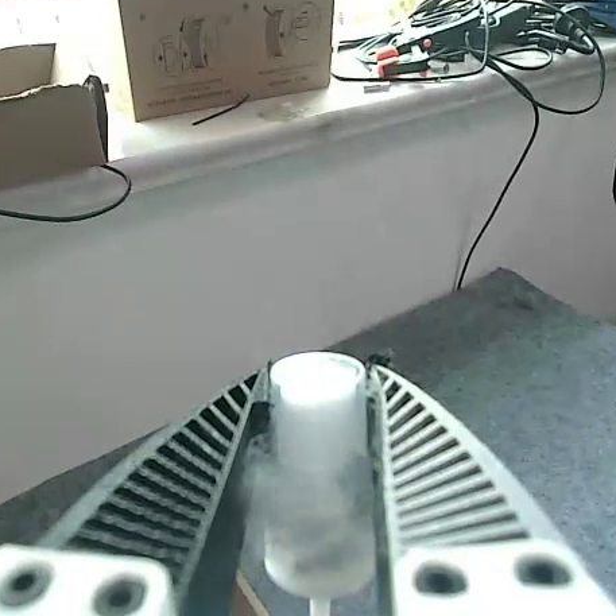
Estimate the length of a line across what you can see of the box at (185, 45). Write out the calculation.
True size ≈ 19.6 cm
Opposite edges: (105, 45), (330, 45)
Apparent size = 330 - 105 = 225 px
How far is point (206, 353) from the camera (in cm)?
55.4
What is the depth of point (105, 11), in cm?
45.6
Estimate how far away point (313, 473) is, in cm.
12.3
